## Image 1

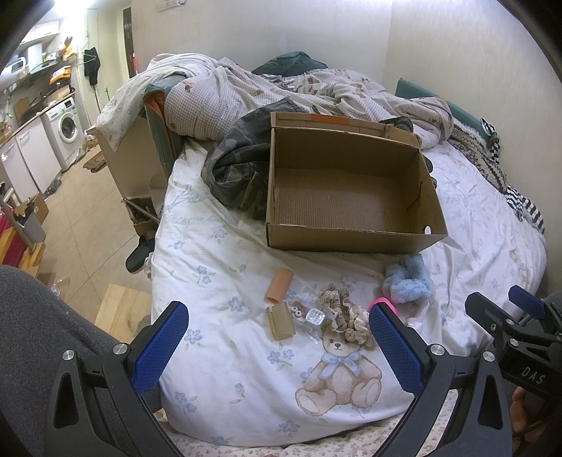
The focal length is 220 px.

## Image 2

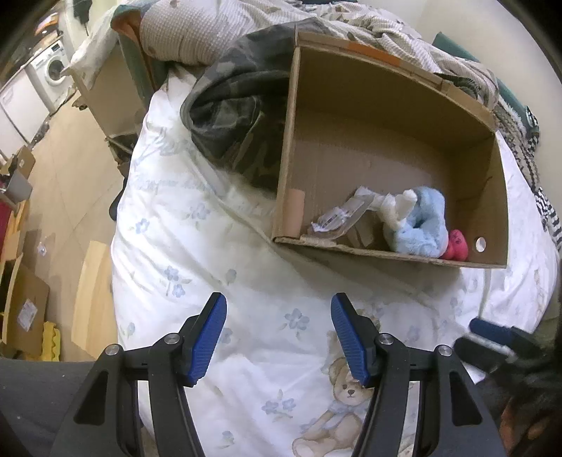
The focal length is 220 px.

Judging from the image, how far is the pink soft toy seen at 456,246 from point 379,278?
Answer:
The distance from the pink soft toy seen at 456,246 to point 379,278 is 12.7 centimetres.
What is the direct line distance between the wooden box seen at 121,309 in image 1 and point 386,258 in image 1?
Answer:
distance from the wooden box seen at 121,309 in image 1 to point 386,258 in image 1 is roughly 77.3 centimetres
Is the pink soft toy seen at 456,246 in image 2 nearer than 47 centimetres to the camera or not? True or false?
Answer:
True.
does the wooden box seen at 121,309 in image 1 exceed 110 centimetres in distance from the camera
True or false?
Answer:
False.
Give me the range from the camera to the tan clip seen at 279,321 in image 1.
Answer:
The tan clip seen at 279,321 in image 1 has a depth from the camera of 25.6 centimetres.
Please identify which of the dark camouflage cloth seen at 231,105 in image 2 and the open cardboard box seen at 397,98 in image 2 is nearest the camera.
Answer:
Of the two, the dark camouflage cloth seen at 231,105 in image 2 and the open cardboard box seen at 397,98 in image 2, the one nearest the camera is the open cardboard box.
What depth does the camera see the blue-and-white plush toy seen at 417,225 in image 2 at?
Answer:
The blue-and-white plush toy seen at 417,225 in image 2 is at a depth of 21.6 centimetres.
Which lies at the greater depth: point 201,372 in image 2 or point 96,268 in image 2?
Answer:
Of point 201,372 in image 2 and point 96,268 in image 2, the one sitting further away is point 96,268 in image 2.
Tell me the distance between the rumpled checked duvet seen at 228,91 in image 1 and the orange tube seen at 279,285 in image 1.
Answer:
The rumpled checked duvet seen at 228,91 in image 1 and the orange tube seen at 279,285 in image 1 sit about 59.3 centimetres from each other.
